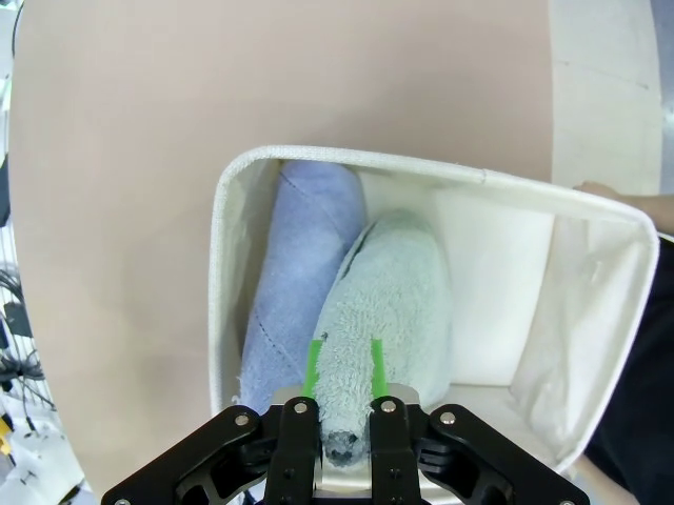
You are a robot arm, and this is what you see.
Tell me the distance from the camera to the pale teal-grey folded terry towel at (389, 317). Answer in a sentence.
=> The pale teal-grey folded terry towel at (389, 317) sits about 0.16 m away.
what is distance of pixel (35, 412) to the camera
Tell me briefly.
=> Estimated at 0.57 m.
Depth to pixel (164, 403), please. Tell me briefly.
=> It's 0.39 m away.
I'd like to know the distance between pixel (558, 256) and pixel (164, 403). Tell me briefly.
=> They're about 0.44 m apart.
